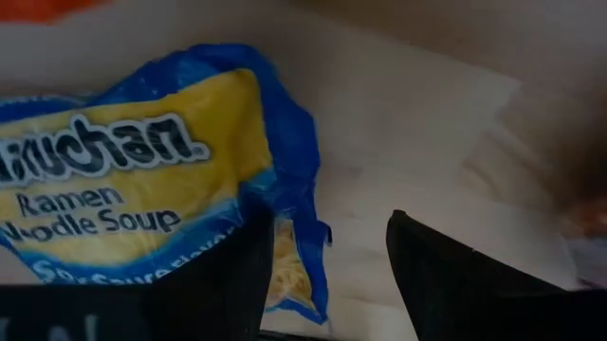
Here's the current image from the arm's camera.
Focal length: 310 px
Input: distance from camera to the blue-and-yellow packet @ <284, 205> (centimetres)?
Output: ~10.1 centimetres
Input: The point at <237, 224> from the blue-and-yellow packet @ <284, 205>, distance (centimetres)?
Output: ~1.6 centimetres
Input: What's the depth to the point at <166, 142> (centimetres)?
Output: ~8.9 centimetres
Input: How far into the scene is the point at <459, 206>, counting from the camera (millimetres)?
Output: ~134 millimetres
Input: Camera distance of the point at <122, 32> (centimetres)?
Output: ~9.3 centimetres
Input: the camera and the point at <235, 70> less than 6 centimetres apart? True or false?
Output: false
